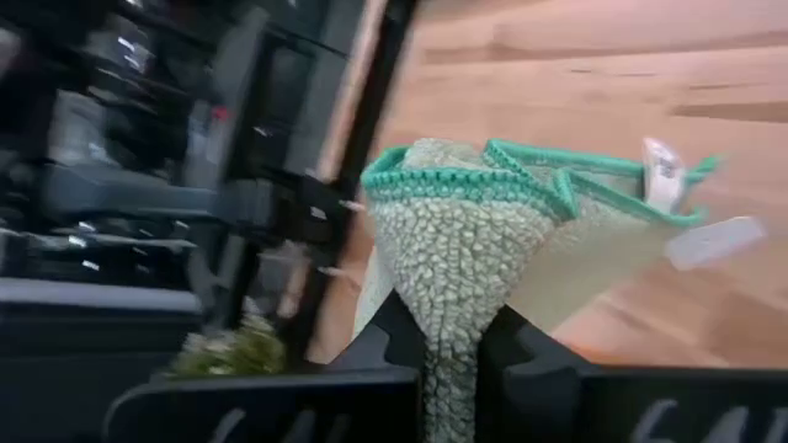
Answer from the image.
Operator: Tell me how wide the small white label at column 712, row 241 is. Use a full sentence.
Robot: In reality, the small white label at column 712, row 241 is 2.0 cm wide.
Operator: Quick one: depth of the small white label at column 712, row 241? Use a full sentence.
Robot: The small white label at column 712, row 241 has a depth from the camera of 23.7 cm.
